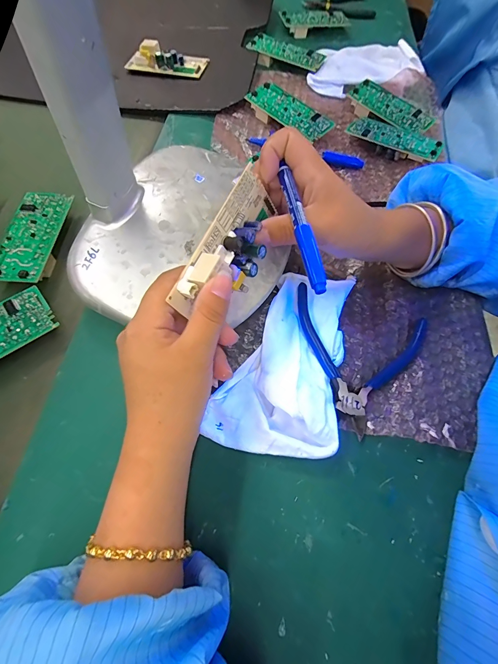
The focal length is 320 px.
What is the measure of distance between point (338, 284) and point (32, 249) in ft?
0.905

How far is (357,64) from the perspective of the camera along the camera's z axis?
458 mm

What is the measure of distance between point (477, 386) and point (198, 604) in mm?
247

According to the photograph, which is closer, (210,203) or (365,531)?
(365,531)

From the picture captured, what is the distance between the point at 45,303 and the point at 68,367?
0.063 m

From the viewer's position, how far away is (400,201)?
11.77 inches

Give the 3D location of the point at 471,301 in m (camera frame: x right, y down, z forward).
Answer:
(0.205, -0.028, 0.295)

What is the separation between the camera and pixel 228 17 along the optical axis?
52.6 centimetres

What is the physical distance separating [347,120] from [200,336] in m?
0.403

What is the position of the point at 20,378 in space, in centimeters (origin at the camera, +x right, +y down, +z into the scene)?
(-17.9, 3.6, 25.2)

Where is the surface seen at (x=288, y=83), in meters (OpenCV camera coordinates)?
(0.056, -0.353, 0.456)

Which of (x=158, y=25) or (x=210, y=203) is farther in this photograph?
(x=158, y=25)

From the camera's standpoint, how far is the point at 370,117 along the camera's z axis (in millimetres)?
408

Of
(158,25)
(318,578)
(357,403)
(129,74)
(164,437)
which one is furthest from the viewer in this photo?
(158,25)

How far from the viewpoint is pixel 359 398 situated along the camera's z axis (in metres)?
0.240

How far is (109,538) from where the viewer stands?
0.154m

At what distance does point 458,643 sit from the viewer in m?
0.158

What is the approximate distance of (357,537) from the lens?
20.6cm

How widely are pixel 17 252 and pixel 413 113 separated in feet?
1.562

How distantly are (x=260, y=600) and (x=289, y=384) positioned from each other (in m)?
0.129

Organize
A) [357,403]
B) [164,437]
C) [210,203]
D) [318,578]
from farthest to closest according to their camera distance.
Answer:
[210,203] → [357,403] → [318,578] → [164,437]

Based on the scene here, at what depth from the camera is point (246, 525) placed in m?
0.206

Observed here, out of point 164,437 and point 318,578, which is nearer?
point 164,437
